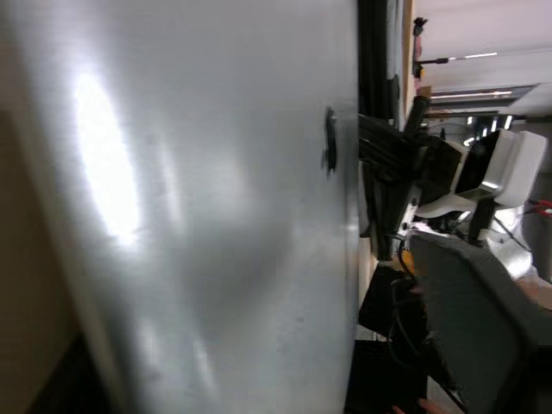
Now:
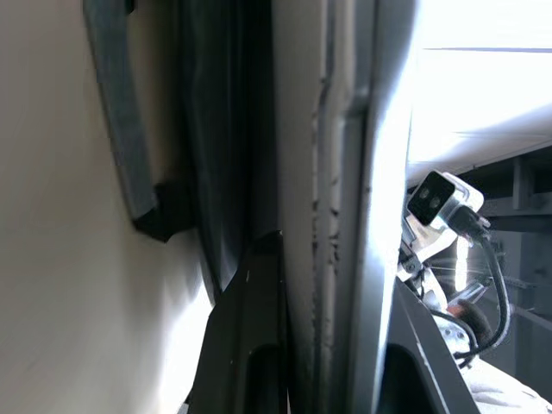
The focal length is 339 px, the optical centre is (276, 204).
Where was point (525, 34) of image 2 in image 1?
out of view
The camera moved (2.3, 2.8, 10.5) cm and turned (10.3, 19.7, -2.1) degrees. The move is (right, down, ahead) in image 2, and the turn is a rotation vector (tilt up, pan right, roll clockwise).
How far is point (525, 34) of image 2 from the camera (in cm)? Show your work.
Same point in image 1: out of view, so can't triangulate
Depth ≈ 82.8 cm
